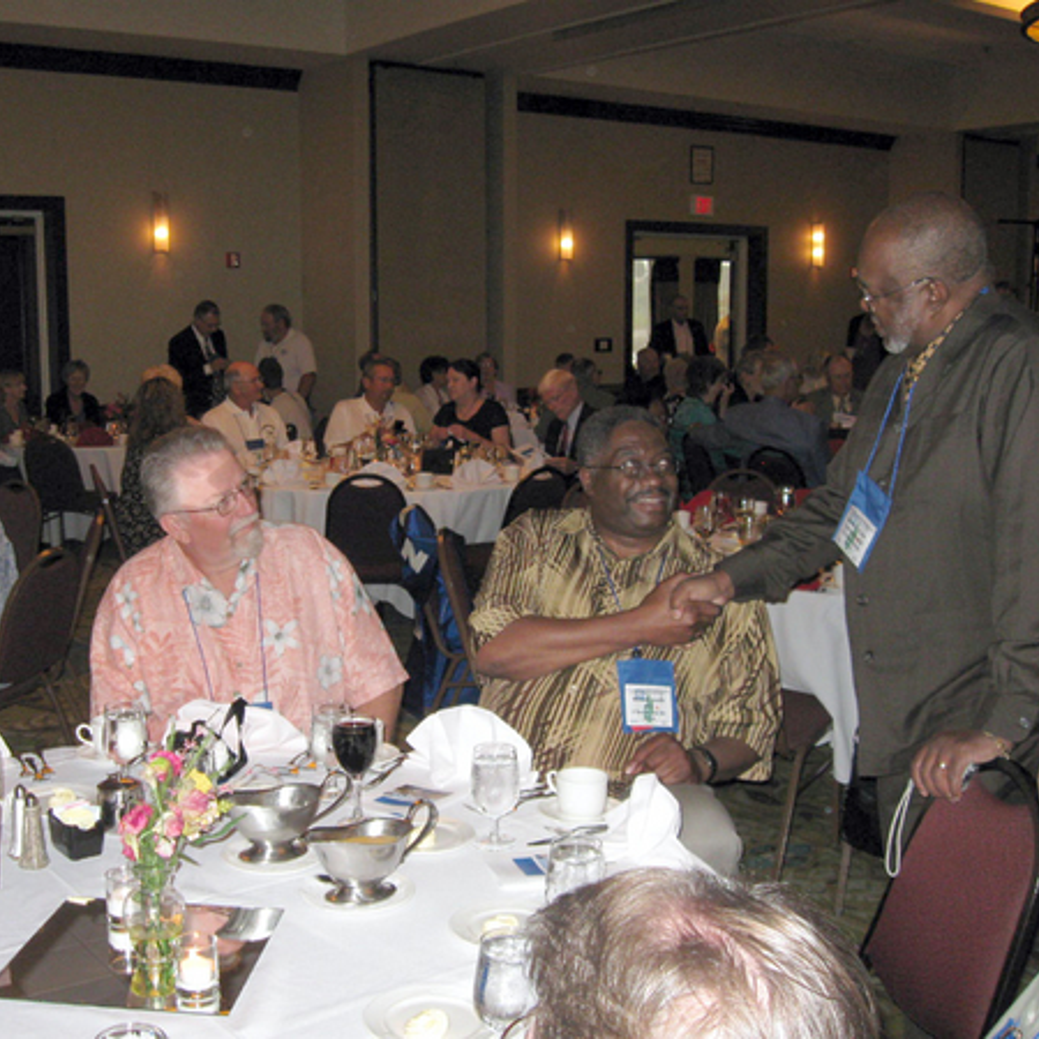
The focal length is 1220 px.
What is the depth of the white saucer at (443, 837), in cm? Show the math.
Edge pixels: (412, 850), (474, 829)
True size: about 10.4 cm
Size in the image = sqrt((474 - 412)^2 + (850 - 829)^2) = 65 px
Distance = focal length * true size / size in the image = 1220 * 10.4 / 65 = 195.2 cm
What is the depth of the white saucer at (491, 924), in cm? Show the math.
Edge pixels: (450, 926), (533, 911)
True size: about 11.3 cm
Size in the image = sqrt((533 - 450)^2 + (926 - 911)^2) = 84 px
Distance = focal length * true size / size in the image = 1220 * 11.3 / 84 = 164.1 cm
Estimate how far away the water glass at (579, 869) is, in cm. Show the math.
Edge pixels: (554, 841), (554, 900)
True size: about 7.9 cm
Size in the image = 900 - 841 = 59 px
Distance = focal length * true size / size in the image = 1220 * 7.9 / 59 = 163.4 cm
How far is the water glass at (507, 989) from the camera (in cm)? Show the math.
Edge pixels: (491, 933), (502, 1032)
True size: about 10.9 cm
Size in the image = sqrt((502 - 491)^2 + (1032 - 933)^2) = 100 px
Distance = focal length * true size / size in the image = 1220 * 10.9 / 100 = 133.0 cm
